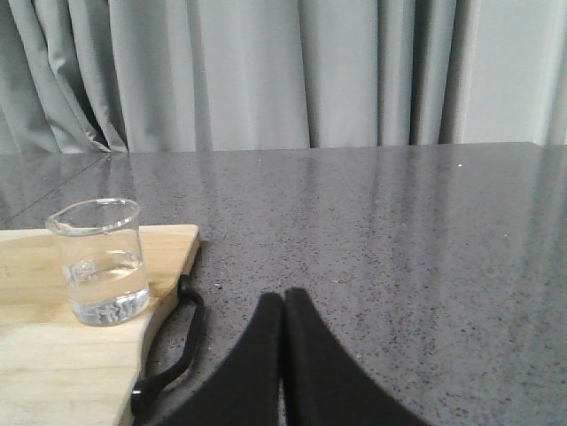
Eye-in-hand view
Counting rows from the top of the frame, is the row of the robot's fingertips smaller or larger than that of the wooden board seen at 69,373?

smaller

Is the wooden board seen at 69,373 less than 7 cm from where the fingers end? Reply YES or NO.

NO

